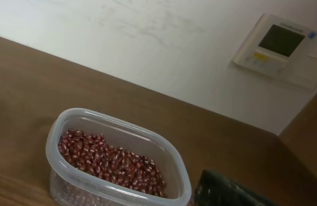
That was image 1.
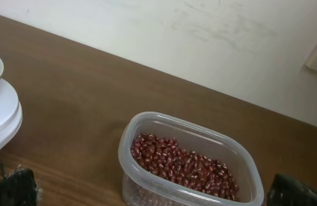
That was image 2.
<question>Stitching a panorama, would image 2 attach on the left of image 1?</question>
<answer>Yes.</answer>
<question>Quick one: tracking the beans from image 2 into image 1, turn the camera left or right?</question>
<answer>Left.</answer>
